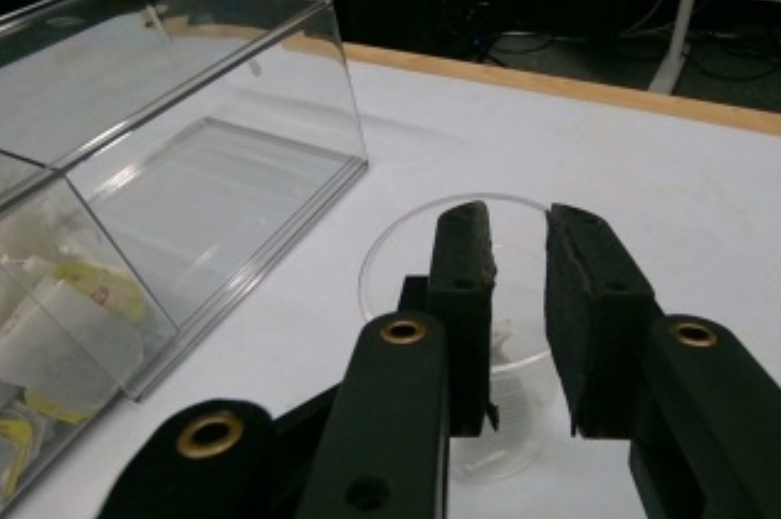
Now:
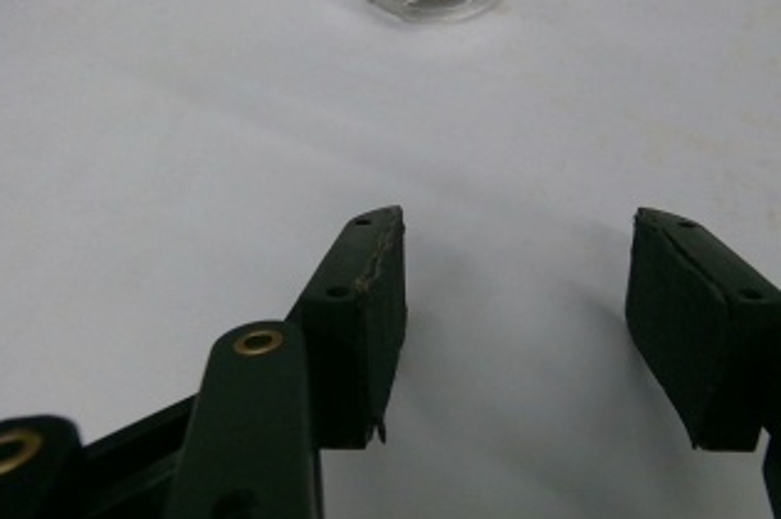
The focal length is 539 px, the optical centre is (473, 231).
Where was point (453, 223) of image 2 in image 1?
out of view
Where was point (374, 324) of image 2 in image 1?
on the gripper
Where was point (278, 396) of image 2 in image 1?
on the gripper
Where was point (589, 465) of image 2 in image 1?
out of view
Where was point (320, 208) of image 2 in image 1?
out of view
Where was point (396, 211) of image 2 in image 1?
on the gripper
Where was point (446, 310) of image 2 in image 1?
out of view
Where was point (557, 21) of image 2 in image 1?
[585, 472]
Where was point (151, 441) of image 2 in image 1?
on the gripper
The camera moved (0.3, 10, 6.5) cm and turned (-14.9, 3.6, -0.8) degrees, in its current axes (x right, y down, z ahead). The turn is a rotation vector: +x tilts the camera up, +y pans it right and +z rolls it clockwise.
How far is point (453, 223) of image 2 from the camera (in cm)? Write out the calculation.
In image 1: out of view, so can't triangulate
Estimated depth ≈ 12.4 cm
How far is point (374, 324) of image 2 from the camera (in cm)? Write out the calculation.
In image 1: it moves with the camera, so can't triangulate
Estimated depth ≈ 7.2 cm
